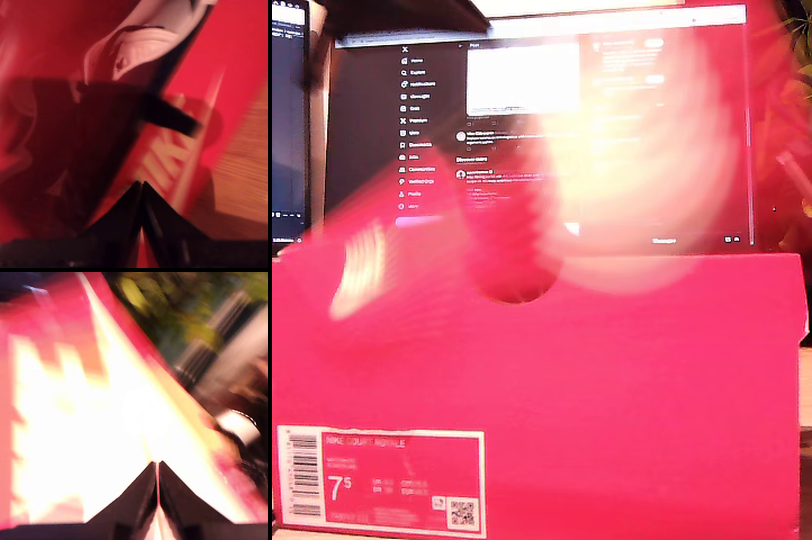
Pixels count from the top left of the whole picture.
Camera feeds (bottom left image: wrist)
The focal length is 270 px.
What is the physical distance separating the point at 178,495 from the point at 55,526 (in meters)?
0.05

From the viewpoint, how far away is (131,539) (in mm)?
71

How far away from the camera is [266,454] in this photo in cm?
34.3

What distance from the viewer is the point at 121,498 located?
0.09m

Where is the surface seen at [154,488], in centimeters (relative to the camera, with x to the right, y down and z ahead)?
(0.8, 3.3, 10.8)

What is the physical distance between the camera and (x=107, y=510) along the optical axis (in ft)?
0.28

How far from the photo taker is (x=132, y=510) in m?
0.09

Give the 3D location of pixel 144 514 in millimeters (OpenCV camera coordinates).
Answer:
(3, 35, 87)

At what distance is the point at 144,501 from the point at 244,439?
0.29m

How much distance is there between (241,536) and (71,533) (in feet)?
0.11

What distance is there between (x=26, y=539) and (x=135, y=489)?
49 millimetres

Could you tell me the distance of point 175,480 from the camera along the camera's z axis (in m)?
0.11

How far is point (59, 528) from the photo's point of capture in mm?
58

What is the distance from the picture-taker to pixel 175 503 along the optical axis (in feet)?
0.29
